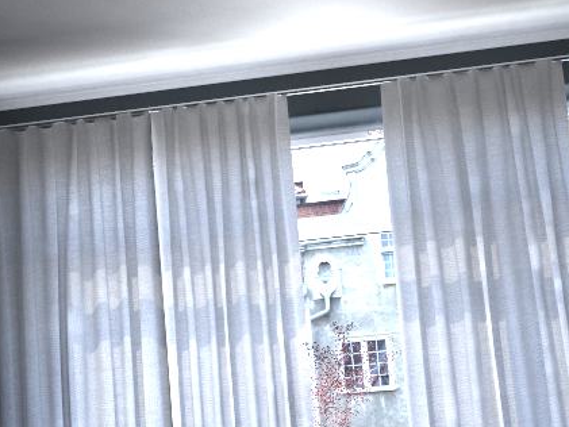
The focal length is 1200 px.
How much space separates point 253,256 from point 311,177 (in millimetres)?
706

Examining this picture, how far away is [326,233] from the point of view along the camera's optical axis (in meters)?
6.00

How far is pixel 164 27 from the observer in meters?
5.53

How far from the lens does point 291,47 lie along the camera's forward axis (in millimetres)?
5874

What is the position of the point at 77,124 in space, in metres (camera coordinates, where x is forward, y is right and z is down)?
(5.89, -1.01, -0.43)

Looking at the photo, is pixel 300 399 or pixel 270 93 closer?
pixel 300 399

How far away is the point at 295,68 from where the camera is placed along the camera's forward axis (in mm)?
6024

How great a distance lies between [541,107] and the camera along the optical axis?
563 cm

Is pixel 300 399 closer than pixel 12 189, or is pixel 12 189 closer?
pixel 300 399

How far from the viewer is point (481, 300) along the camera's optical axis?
541 cm

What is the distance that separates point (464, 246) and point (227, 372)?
1.23 m

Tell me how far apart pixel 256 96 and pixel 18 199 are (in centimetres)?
126

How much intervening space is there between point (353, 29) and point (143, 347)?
1782 millimetres

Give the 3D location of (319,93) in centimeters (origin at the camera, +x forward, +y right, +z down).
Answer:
(599, 17, -58)

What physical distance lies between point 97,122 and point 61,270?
2.48 ft

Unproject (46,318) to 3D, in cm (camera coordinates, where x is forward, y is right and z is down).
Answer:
(566, -114, 50)

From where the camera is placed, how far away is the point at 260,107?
583 cm

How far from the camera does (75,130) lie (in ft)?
19.5

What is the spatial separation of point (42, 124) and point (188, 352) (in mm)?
1362

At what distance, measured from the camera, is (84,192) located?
19.0 feet

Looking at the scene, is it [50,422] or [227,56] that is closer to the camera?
[50,422]
